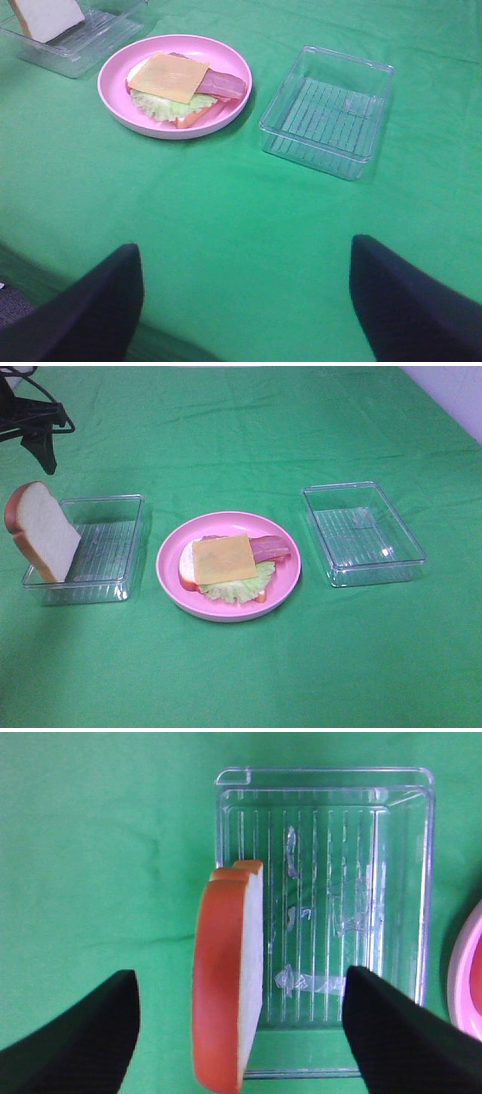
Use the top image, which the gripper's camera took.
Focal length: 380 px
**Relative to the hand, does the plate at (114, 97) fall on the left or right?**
left

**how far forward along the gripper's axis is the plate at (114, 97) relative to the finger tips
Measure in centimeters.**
39.0

